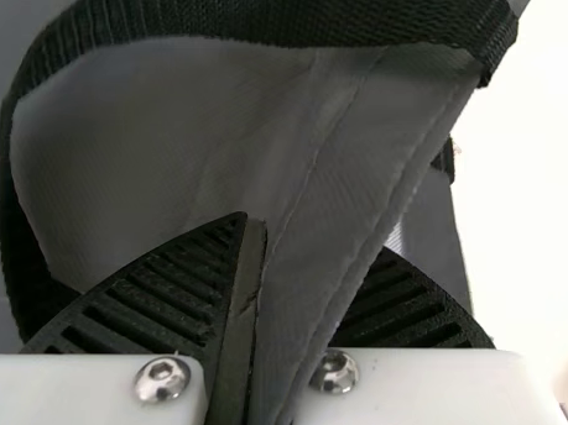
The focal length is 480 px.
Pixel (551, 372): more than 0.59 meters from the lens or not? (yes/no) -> no
